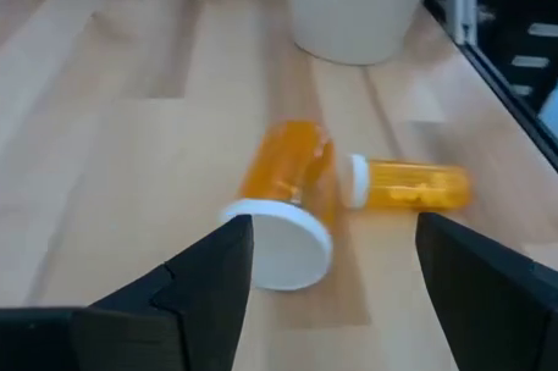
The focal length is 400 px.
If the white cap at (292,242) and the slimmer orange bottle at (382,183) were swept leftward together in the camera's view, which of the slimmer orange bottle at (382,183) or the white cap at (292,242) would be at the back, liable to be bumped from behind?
the slimmer orange bottle
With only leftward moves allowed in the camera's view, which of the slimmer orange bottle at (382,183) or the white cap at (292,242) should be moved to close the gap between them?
the slimmer orange bottle
